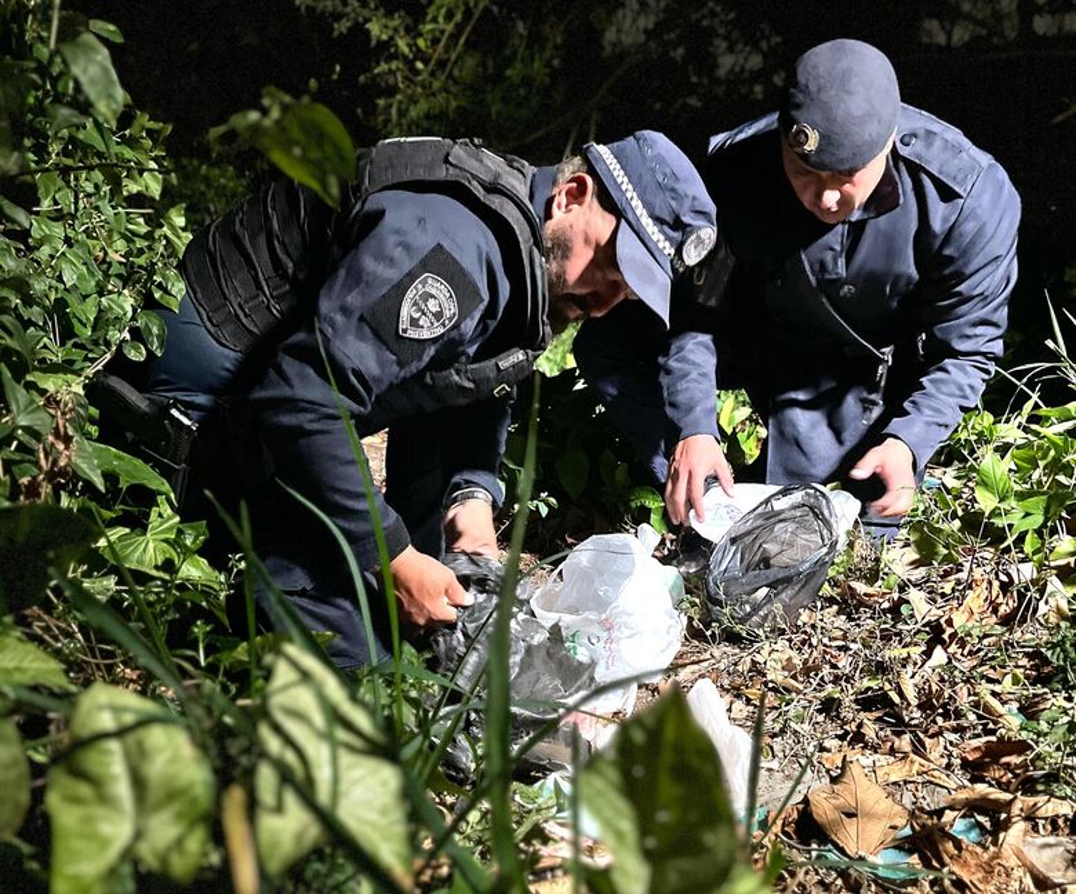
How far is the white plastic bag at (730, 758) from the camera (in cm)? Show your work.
Edge pixels: (693, 684), (746, 810)
Actual size ~ 29.9 cm
Size in the image = sqrt((746 - 693)**2 + (810 - 684)**2) = 137 px
Focal length ~ 1210 px
Distance from the camera = focal length * actual size / size in the image = 1210 * 29.9 / 137 = 264.1 cm
